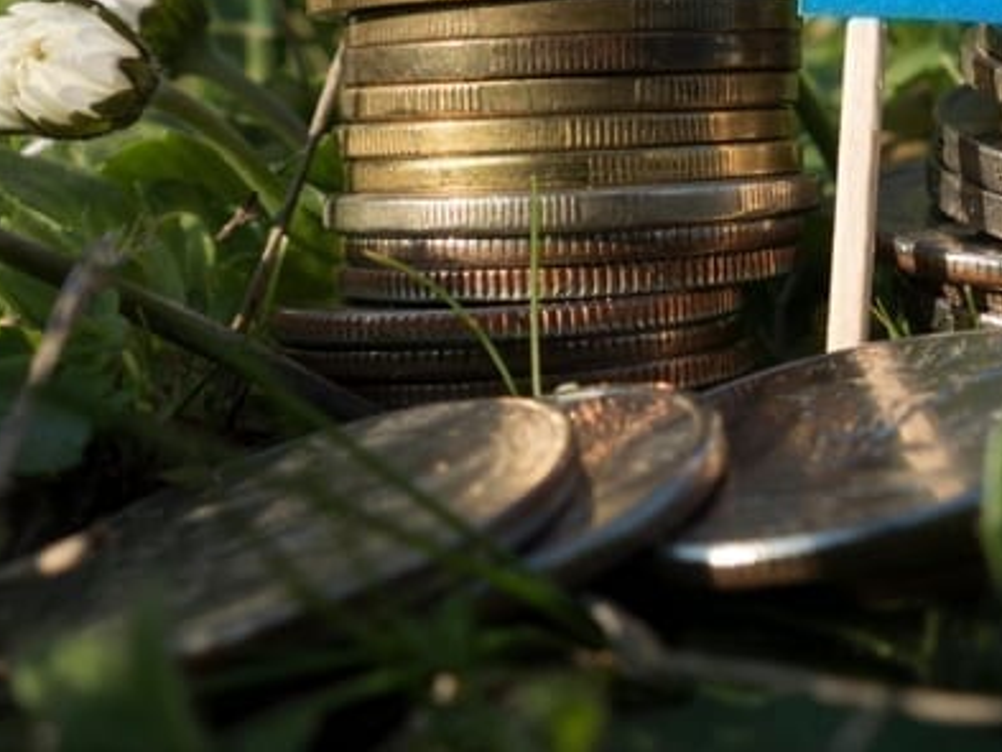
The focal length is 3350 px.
Operator: What's the depth to the gold coin at <572, 210>?
[a] 8.5 cm
[b] 15.8 cm
Robot: [b] 15.8 cm
Operator: Which is nearer in depth, pixel <766, 151> or the coin lying flat at <297, 528>?
[a] the coin lying flat at <297, 528>
[b] pixel <766, 151>
Robot: [a] the coin lying flat at <297, 528>
Operator: Could you estimate how far pixel <562, 161> is from the camera?
[a] 8.8 cm
[b] 16.0 cm
Robot: [b] 16.0 cm
Operator: Checking: how far is pixel <702, 121> from my camera right now?
[a] 5.0 cm
[b] 9.0 cm
[c] 16.2 cm
Robot: [c] 16.2 cm
Operator: What's the z-distance of pixel <478, 151> from the camera?
[a] 66.4 cm
[b] 135.1 cm
[c] 32.6 cm
[d] 16.0 cm
Robot: [d] 16.0 cm
Operator: How far is the coin lying flat at <297, 528> away from the gold coin at <572, 210>?
[a] 5.1 cm
[b] 2.6 cm
Robot: [b] 2.6 cm
